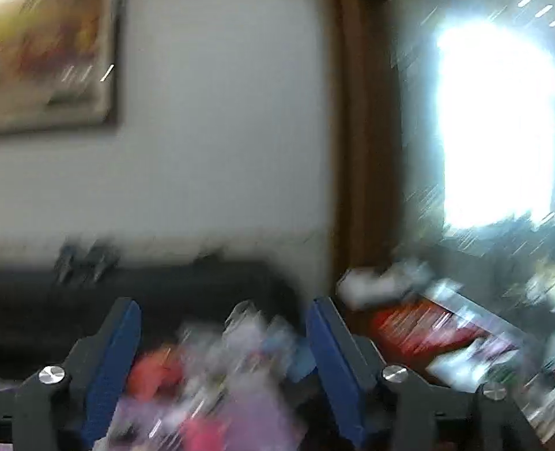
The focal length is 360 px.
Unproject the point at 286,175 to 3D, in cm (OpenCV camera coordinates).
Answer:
(5.0, -27.9, 195.9)

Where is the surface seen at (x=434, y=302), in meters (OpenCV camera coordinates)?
(0.609, 0.294, 1.248)

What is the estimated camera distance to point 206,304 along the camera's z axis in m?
1.698

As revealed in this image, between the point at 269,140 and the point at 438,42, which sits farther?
the point at 269,140

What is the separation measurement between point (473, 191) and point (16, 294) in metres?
2.152

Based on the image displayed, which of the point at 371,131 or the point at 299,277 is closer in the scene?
the point at 371,131

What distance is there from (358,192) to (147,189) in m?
1.068

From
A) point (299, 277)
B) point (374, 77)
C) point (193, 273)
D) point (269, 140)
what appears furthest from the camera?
point (299, 277)

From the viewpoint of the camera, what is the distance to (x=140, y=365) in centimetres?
137.5

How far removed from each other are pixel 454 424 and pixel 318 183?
6.511ft

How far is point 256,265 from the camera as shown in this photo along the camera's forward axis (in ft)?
6.044

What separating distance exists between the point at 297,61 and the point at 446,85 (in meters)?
0.916

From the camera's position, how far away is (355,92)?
1541mm

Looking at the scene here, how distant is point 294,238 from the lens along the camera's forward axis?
2030 millimetres

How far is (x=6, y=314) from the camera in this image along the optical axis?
1.393 meters

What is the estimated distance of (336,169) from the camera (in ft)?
5.731

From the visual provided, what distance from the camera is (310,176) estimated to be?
200.0 cm

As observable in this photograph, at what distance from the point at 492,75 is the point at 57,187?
2.078 meters

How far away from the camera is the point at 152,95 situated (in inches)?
66.40

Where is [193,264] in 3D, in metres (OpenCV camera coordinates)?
(-0.434, 0.204, 1.798)

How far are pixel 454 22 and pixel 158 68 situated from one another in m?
1.458

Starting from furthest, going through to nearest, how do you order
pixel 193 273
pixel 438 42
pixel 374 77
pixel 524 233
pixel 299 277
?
pixel 299 277 > pixel 193 273 > pixel 374 77 > pixel 438 42 > pixel 524 233

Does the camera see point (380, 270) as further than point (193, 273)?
No
